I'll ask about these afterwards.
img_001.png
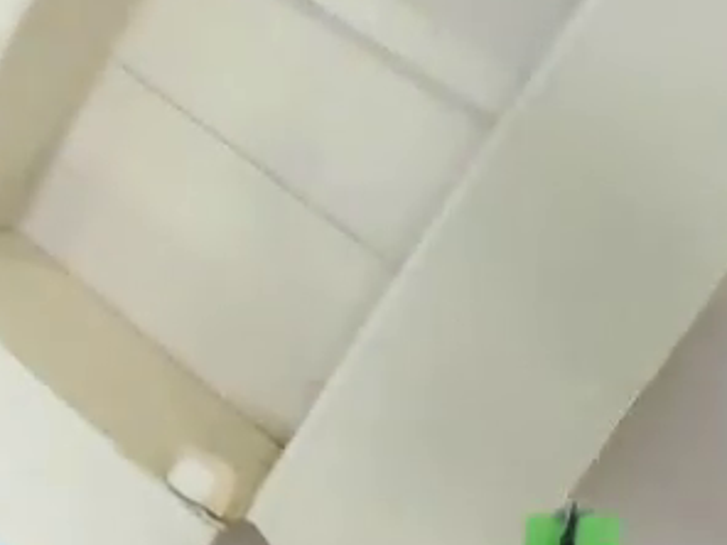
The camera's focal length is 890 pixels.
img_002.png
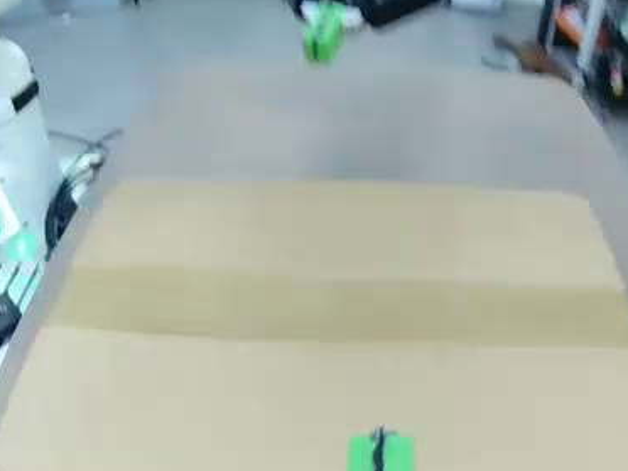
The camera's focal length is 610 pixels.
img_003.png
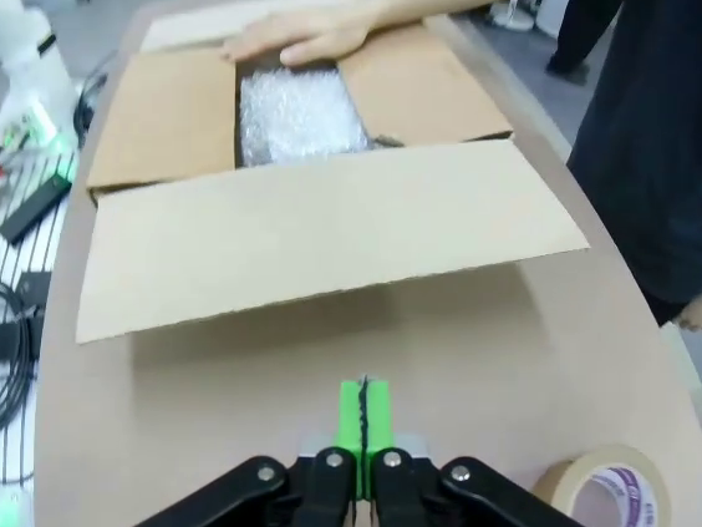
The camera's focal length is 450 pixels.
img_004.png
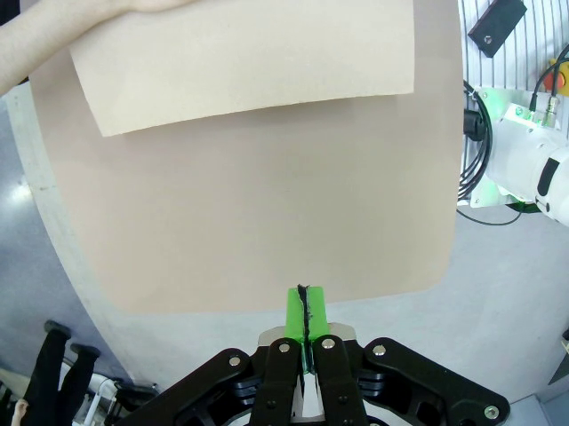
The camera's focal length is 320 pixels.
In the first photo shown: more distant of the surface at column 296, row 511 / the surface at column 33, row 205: The surface at column 33, row 205.
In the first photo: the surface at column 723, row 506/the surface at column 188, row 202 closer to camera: The surface at column 723, row 506.
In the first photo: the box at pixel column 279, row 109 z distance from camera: 19.4 in.
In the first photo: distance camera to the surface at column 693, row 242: 10.7 in.
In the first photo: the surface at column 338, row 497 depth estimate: 14.3 in.
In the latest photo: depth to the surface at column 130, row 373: 80.8 in.
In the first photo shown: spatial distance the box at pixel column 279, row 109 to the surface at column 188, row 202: 3.0 in.
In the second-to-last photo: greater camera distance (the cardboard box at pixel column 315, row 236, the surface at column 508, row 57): The surface at column 508, row 57.
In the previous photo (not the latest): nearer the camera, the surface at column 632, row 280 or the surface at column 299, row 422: The surface at column 299, row 422.
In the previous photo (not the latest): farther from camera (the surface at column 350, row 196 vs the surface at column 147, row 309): The surface at column 350, row 196.
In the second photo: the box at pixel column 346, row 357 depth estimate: 12.1 in.
